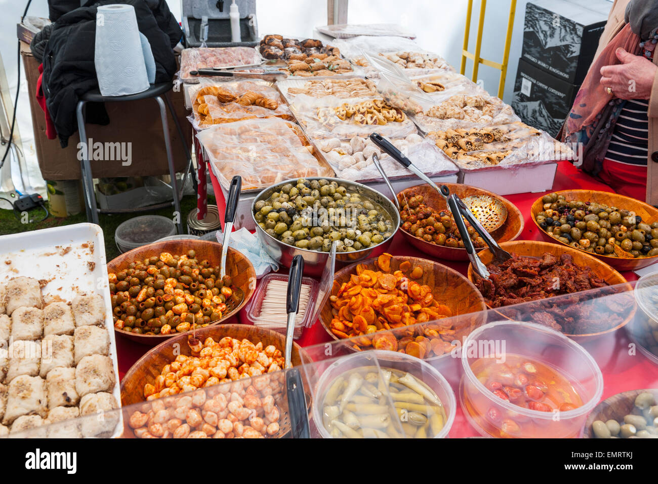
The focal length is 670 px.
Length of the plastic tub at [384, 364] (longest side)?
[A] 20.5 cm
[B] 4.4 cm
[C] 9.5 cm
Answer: [A] 20.5 cm
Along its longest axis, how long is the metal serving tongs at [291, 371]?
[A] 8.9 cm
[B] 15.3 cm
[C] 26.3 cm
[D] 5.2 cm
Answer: [C] 26.3 cm
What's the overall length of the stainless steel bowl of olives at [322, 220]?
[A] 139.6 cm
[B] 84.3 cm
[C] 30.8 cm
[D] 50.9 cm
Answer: [C] 30.8 cm
